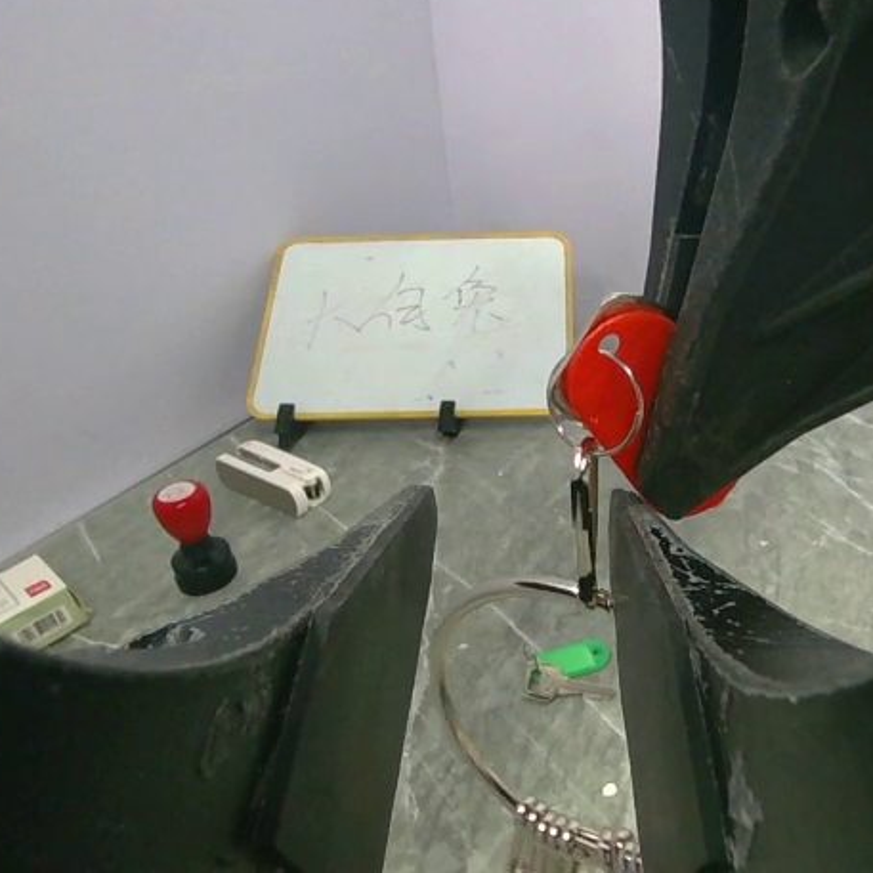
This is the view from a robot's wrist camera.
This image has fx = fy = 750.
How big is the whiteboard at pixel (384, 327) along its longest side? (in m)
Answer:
0.297 m
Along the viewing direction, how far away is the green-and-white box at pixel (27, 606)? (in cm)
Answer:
46.1 cm
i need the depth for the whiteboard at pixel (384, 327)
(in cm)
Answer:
71.7 cm
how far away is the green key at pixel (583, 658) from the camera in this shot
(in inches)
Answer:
17.6 in
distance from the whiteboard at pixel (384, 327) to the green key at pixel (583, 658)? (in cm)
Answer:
39.8 cm
